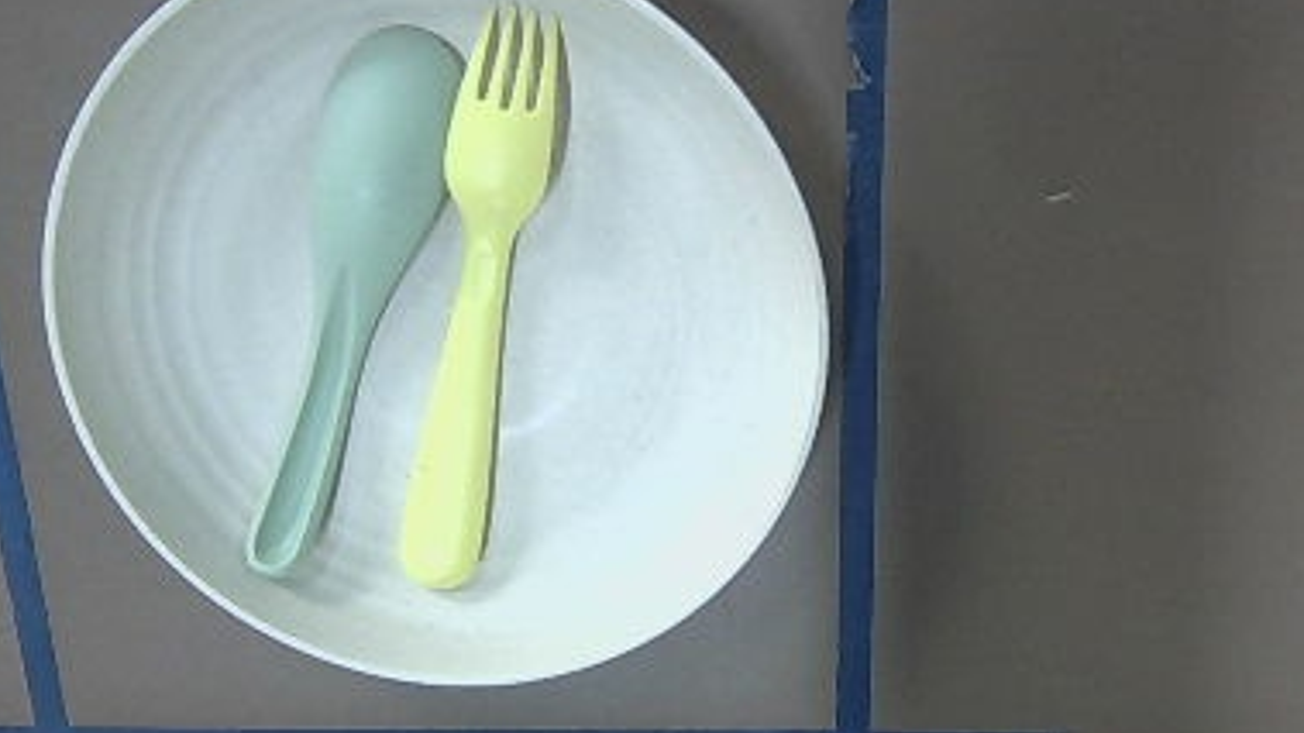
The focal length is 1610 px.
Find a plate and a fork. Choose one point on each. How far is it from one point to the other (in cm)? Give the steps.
Plate: at (658, 369), depth: about 43.1 cm
Fork: at (476, 335), depth: about 41.9 cm
Gap in the image plane: about 4.7 cm
Depth gap = 43.1 - 41.9 = 1.2 cm
Total distance = sqrt(gap in the image plane^2 + depth gap^2) = sqrt(4.7^2 + 1.2^2) = 4.9 cm
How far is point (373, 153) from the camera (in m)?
0.394
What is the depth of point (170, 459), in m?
0.427
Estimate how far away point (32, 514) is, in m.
0.453
